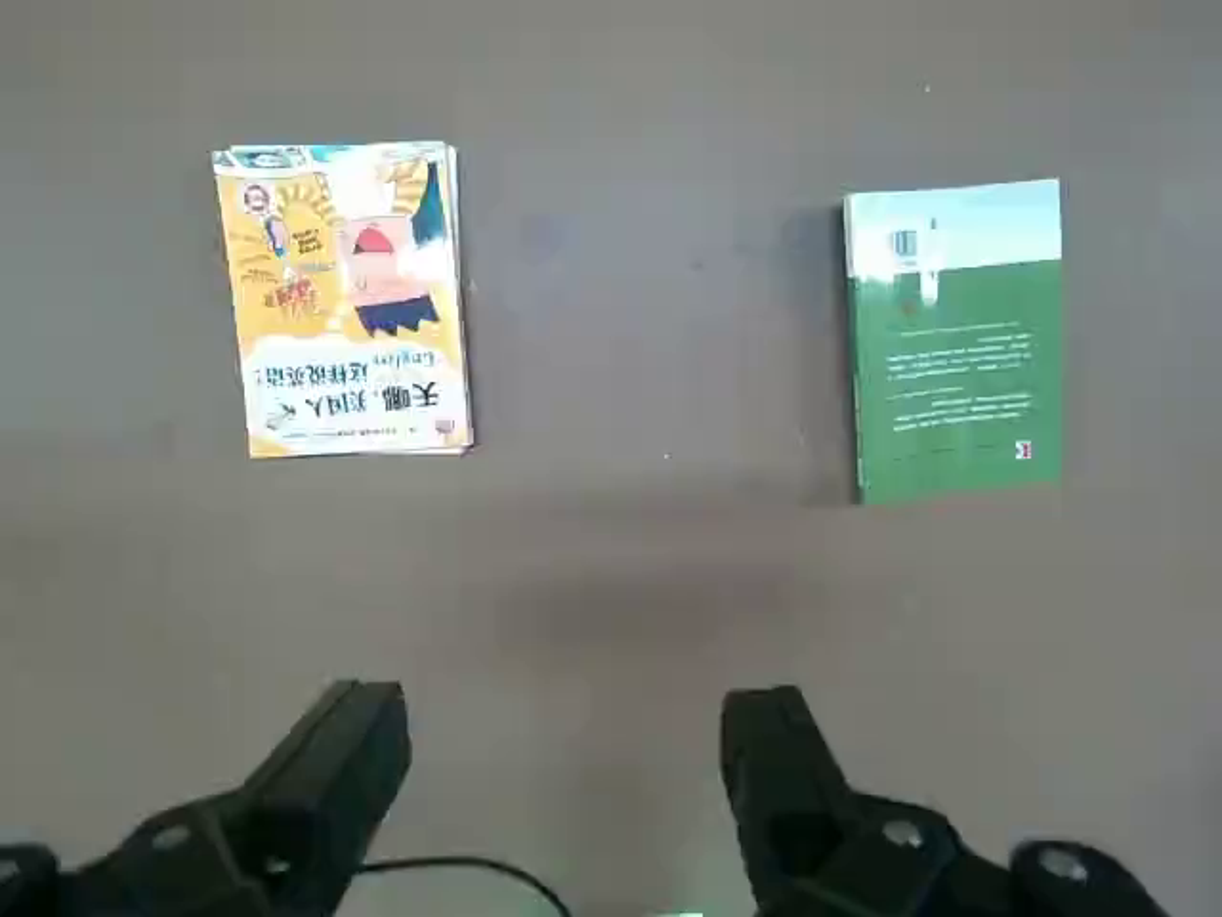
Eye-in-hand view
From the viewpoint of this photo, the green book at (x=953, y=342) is 58 centimeters away.
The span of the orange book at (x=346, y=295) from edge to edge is 18 centimeters.
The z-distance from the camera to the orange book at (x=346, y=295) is 57 centimeters.
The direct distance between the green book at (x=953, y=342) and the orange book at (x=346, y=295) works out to 48 centimeters.
